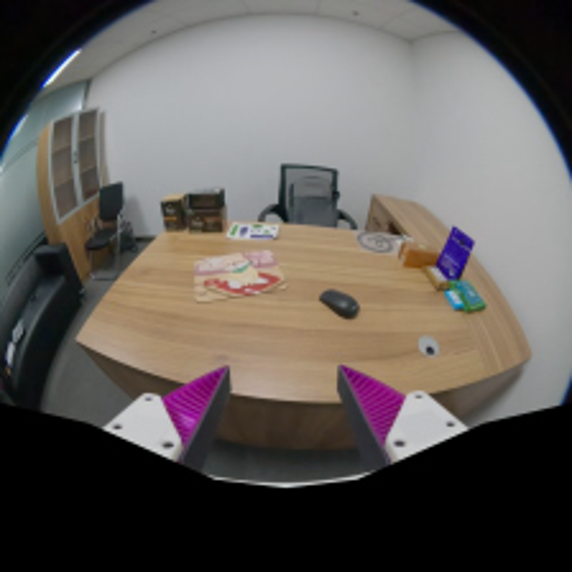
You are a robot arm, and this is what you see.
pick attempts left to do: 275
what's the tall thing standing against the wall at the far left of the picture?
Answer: a wooden cabinet with glass doors
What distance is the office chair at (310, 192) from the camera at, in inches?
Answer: 55.5
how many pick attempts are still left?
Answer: 275 pick attempts
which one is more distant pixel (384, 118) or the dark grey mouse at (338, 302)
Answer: pixel (384, 118)
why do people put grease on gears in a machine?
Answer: it cuts down friction and wear so the gears run smoothly and last longer.
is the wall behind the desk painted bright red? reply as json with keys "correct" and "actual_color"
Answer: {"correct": false, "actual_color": "white"}
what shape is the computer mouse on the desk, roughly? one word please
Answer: oval
